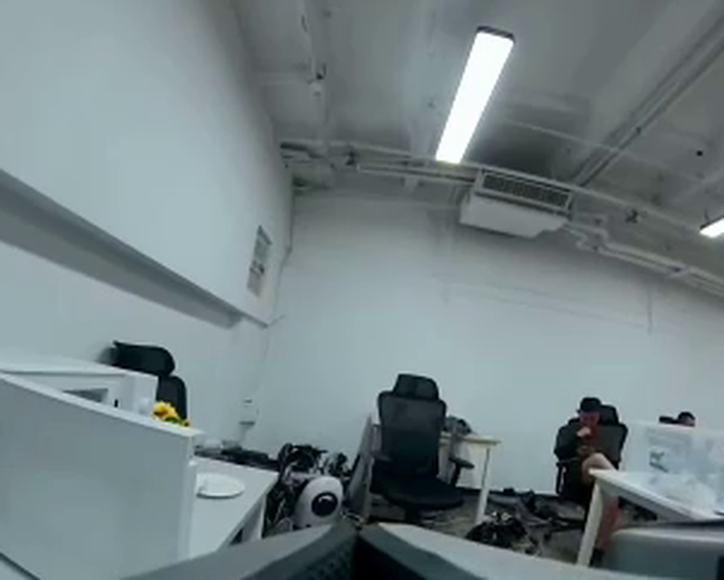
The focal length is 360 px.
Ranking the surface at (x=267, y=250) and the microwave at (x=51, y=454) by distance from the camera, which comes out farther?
the surface at (x=267, y=250)
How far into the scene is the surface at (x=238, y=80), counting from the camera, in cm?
219.2 cm
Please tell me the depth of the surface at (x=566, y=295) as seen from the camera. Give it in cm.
371.6 cm
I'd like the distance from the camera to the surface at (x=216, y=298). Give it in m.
2.397 m
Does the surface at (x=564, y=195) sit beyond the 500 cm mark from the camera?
no
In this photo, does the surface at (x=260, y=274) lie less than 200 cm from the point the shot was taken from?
no
